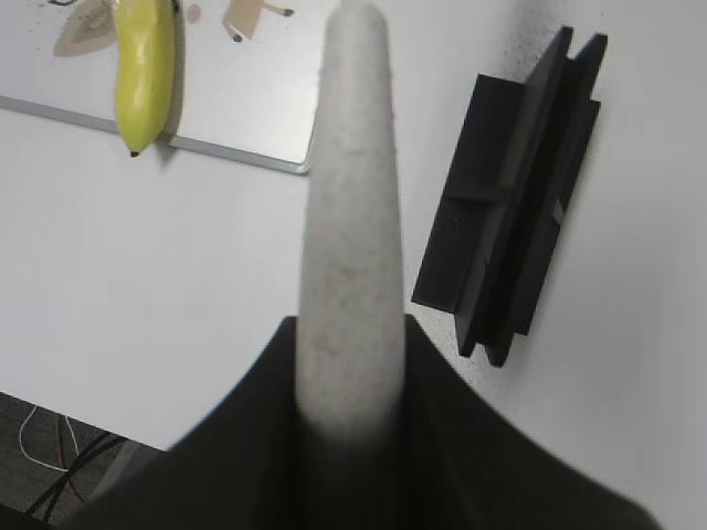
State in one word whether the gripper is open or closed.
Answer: closed
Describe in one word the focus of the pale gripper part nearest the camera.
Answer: blurry
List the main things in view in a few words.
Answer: yellow banana, black stand, white board, cables, gripper
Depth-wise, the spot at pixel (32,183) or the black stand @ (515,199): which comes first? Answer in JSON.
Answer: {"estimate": "black stand @ (515,199)"}
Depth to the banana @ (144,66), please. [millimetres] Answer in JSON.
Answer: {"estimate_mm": 352}
